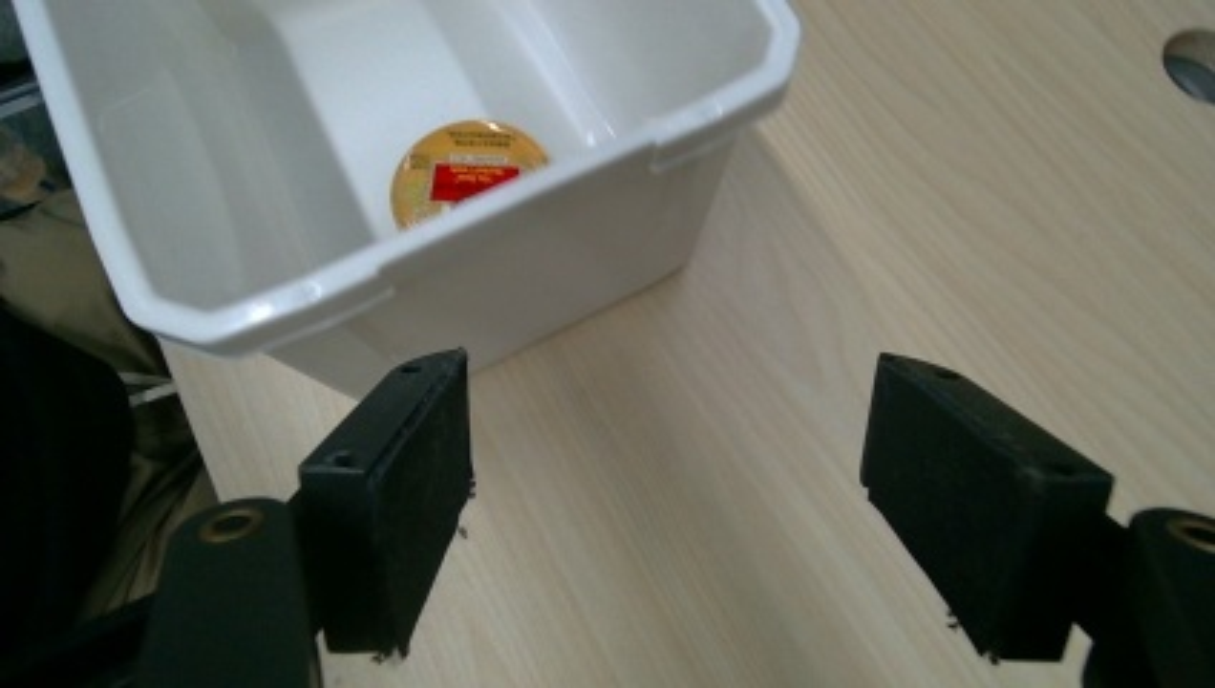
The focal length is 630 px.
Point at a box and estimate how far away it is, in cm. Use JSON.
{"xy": [313, 285], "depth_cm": 13.3}
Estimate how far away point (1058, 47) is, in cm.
32.7
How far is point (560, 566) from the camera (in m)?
0.244
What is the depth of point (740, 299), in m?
0.280
